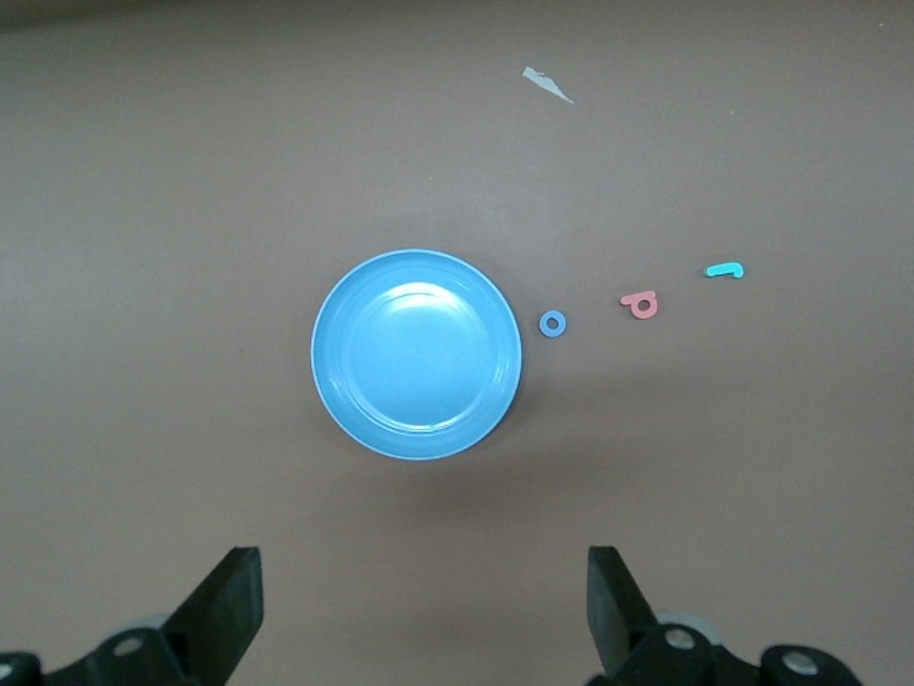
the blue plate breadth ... 19.7 cm.
